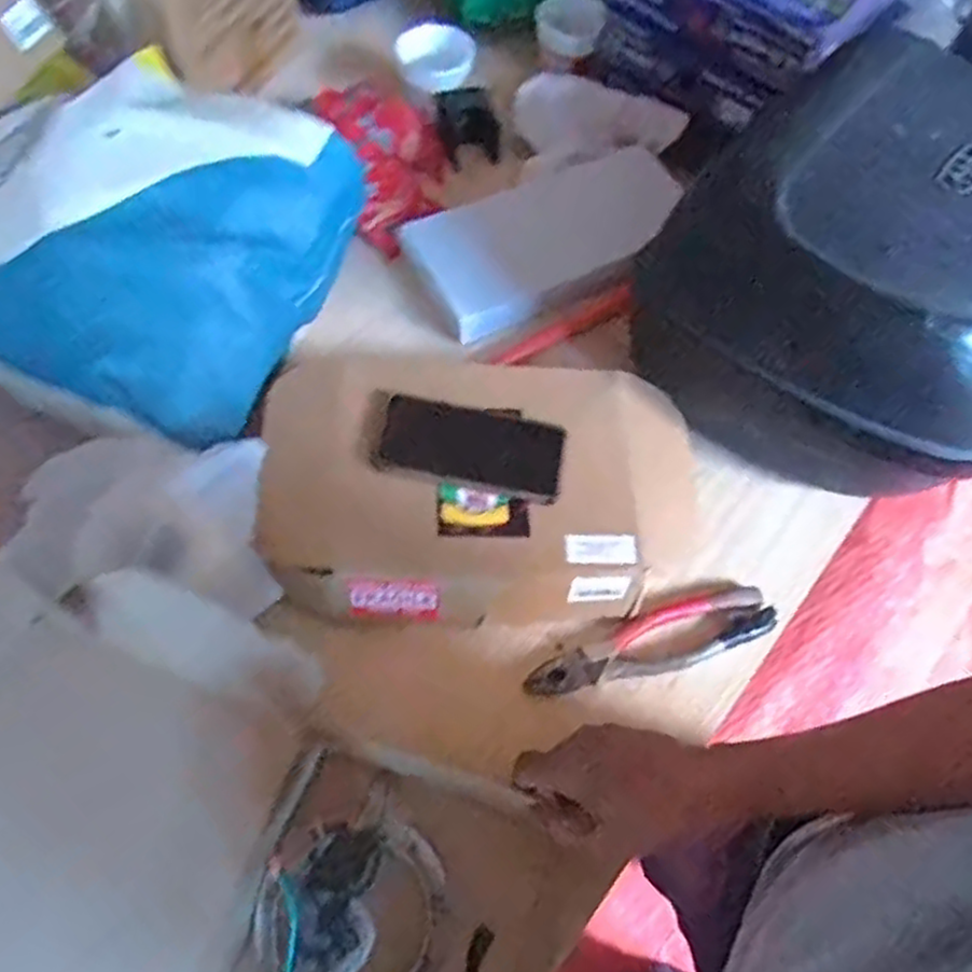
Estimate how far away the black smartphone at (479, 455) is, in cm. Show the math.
Edge pixels: (379, 428), (561, 467)
Real size across the line of sight ≈ 16.0 cm
Size in the image = √((561 - 379)² + (467 - 428)²) = 186 px
Focal length ≈ 780 px
Depth = focal length × real size / size in the image = 780 × 16.0 / 186 = 67.1 cm
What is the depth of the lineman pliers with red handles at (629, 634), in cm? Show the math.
Edge pixels: (527, 694), (763, 597)
Real size across the line of sight ≈ 22.4 cm
Size in the image = √((763 - 527)² + (694 - 597)²) = 255 px
Depth = focal length × real size / size in the image = 780 × 22.4 / 255 = 68.5 cm
